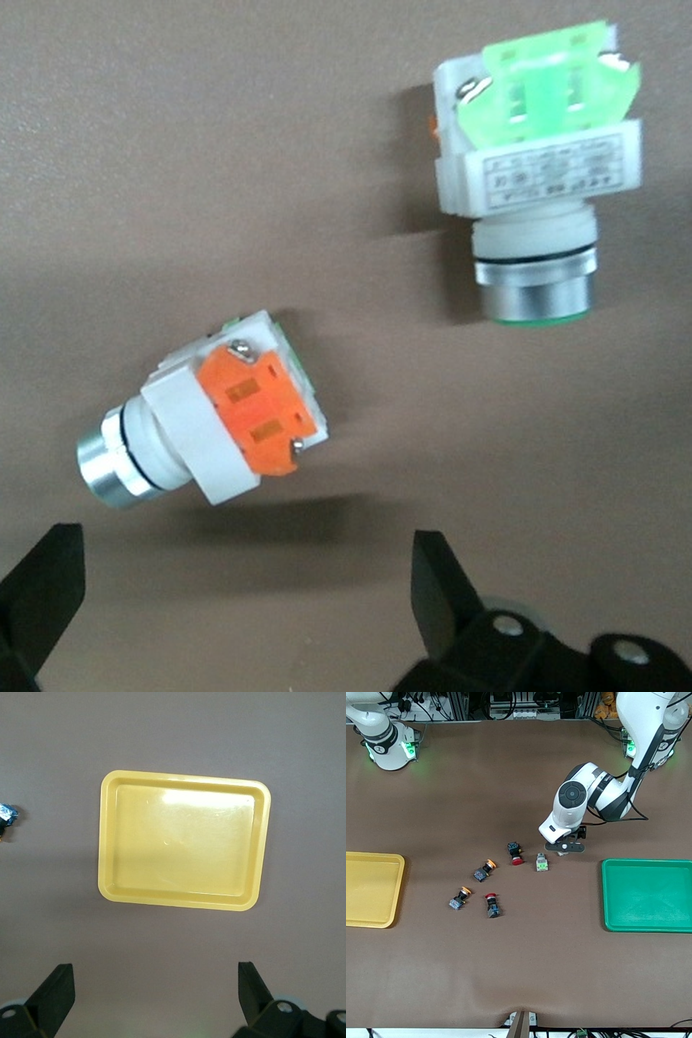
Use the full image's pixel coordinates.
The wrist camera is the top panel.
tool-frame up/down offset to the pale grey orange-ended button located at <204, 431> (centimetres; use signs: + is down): -4.5
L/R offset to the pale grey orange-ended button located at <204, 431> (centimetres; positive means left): 1.0
